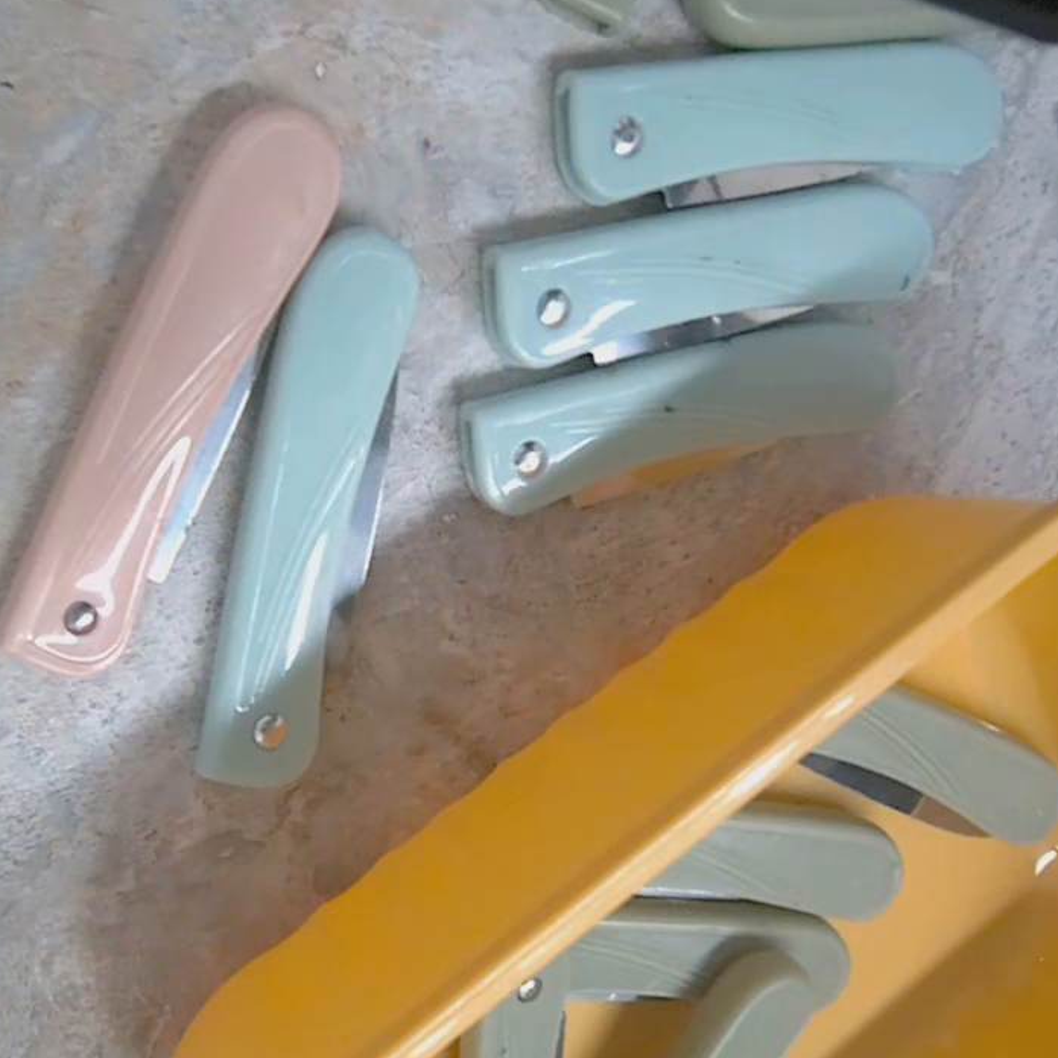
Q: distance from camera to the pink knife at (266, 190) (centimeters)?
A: About 17 centimeters.
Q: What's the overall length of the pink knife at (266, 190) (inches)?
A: Probably 4 inches.
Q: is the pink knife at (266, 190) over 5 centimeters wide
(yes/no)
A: No.
